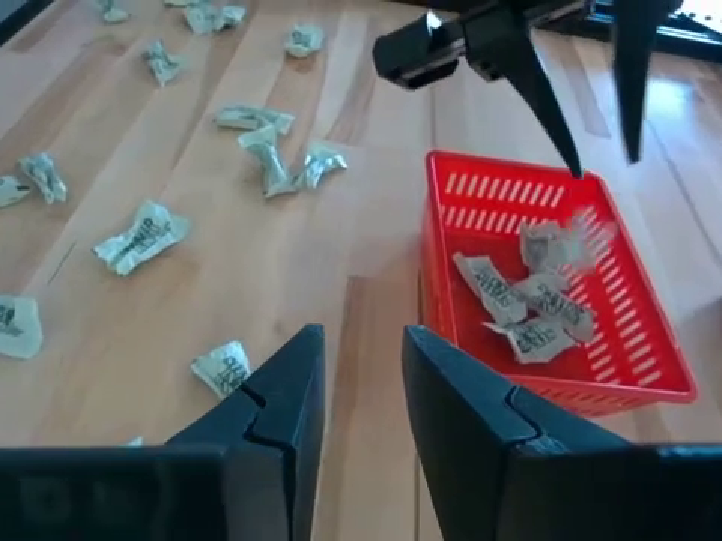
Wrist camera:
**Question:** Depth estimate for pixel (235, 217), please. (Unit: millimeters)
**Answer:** 314 mm

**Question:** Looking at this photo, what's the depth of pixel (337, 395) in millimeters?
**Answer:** 251 mm

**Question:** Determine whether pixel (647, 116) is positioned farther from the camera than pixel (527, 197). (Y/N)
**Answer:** Y

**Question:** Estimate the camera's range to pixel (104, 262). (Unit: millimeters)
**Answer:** 273 mm

